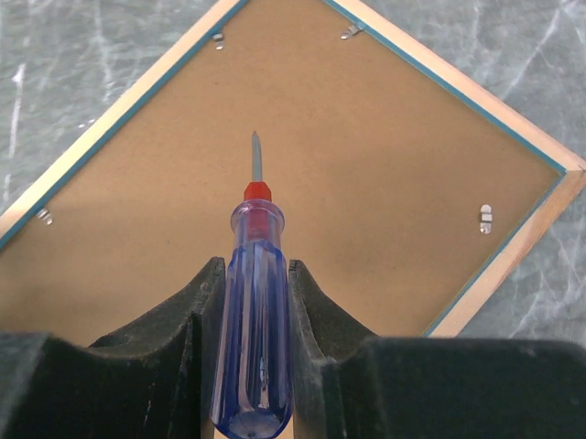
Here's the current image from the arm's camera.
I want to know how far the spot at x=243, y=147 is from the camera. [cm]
34.9cm.
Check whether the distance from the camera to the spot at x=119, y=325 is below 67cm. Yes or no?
Yes.
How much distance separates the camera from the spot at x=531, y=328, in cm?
31.0cm.
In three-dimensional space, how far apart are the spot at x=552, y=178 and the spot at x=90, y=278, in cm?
39.5cm.
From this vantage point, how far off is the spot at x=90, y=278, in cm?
33.3cm.
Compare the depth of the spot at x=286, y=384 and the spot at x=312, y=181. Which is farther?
The spot at x=312, y=181.
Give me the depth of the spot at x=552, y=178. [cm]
33.1cm.
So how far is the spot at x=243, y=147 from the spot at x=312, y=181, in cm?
6.9cm.
